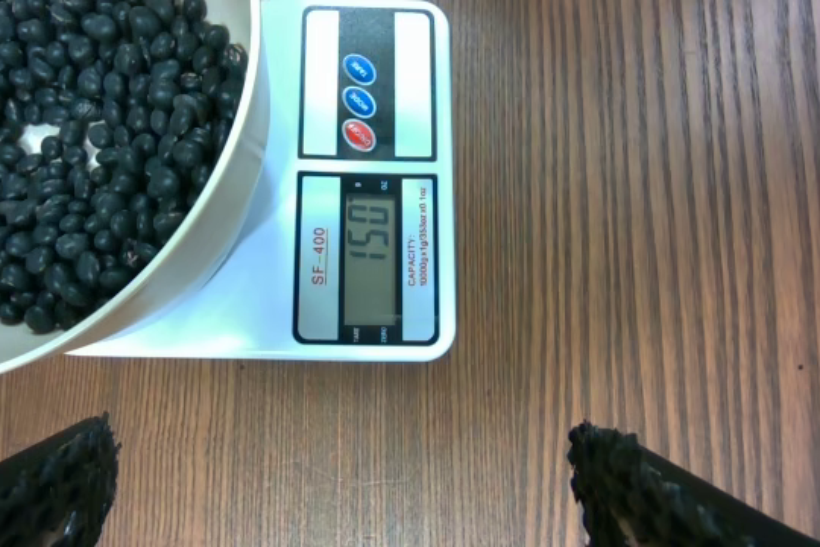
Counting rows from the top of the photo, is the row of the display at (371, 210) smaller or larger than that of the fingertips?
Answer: The row number is smaller for the display at (371, 210).
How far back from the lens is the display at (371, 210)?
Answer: It's 0.195 metres away.
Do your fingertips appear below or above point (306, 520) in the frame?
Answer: The fingertips appear above point (306, 520) in the frame.
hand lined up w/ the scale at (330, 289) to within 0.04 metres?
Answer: Yes.
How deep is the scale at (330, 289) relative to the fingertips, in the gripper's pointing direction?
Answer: I'd say 0.098 metres.
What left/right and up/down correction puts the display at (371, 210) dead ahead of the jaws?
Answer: 0.007 metres to the right and 0.009 metres up to line up with the display at (371, 210).
